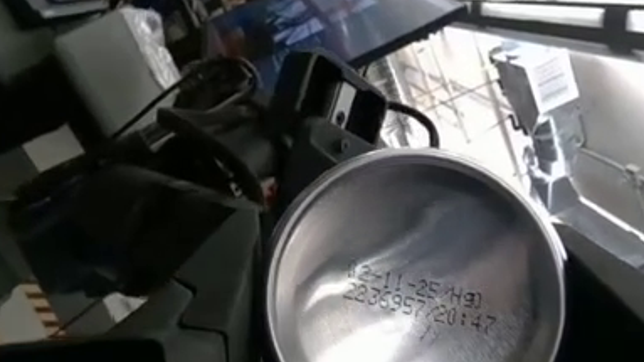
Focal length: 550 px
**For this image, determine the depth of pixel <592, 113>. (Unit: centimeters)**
408.2 cm.

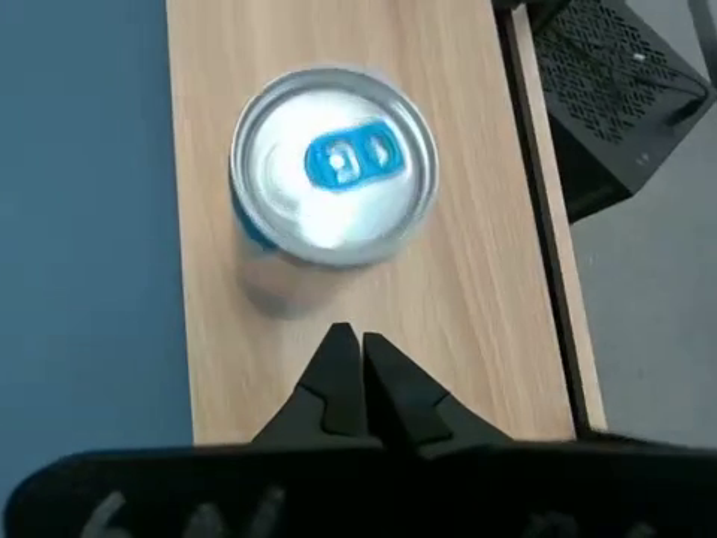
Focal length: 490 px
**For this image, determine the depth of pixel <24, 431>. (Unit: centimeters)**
23.9 cm.

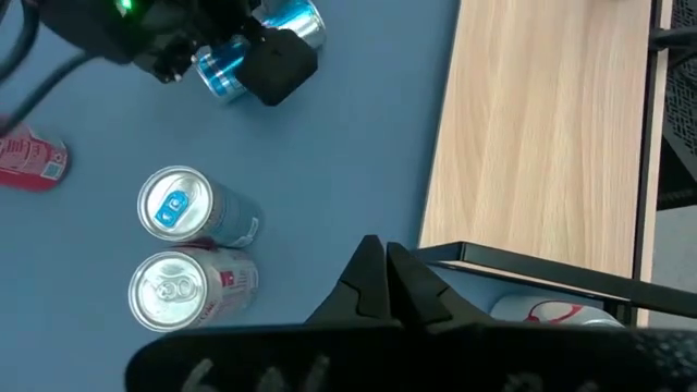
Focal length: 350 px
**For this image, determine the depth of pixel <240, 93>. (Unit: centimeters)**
37.3 cm.

